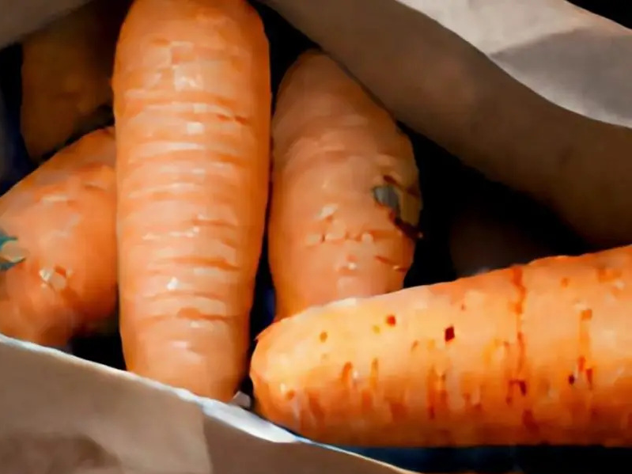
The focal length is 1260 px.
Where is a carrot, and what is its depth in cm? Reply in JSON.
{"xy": [338, 192], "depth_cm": 32.6}
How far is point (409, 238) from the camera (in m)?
0.330
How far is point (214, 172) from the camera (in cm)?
32.7
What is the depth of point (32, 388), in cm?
29.7
